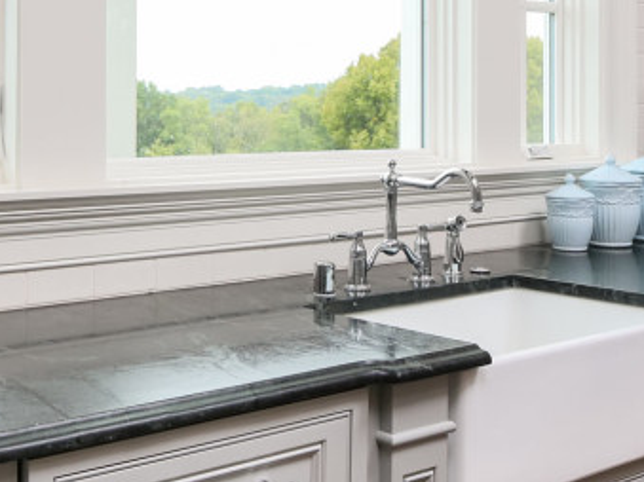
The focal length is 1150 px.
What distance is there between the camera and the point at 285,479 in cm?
172

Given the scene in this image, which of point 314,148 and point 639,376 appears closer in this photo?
point 639,376

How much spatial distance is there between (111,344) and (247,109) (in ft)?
3.41

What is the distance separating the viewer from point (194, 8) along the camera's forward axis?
267 centimetres

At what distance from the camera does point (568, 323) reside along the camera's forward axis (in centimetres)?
270

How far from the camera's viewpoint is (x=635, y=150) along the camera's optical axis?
3663 millimetres

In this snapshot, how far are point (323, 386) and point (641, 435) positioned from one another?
0.86 meters

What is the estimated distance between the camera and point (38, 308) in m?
2.22

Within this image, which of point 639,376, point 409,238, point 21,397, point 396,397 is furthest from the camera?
point 409,238

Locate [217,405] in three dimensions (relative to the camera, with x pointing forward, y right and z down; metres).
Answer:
(1.57, -0.14, 0.22)

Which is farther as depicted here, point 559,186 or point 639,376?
point 559,186

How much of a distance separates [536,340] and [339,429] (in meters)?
1.10

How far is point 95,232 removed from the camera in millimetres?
2316

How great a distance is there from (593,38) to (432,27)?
0.66m

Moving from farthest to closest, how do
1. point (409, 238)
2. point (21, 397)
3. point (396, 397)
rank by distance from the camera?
point (409, 238) → point (396, 397) → point (21, 397)

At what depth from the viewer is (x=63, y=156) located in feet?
7.37

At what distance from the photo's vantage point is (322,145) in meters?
2.99

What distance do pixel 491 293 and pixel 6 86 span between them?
1214mm

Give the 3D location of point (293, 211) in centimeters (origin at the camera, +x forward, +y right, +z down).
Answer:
(270, -7, -7)

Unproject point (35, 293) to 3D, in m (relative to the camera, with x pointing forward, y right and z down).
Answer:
(2.23, -0.56, 0.10)

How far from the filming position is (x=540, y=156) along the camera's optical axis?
3.45 metres

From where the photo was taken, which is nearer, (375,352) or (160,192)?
(375,352)

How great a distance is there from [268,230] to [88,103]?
57cm
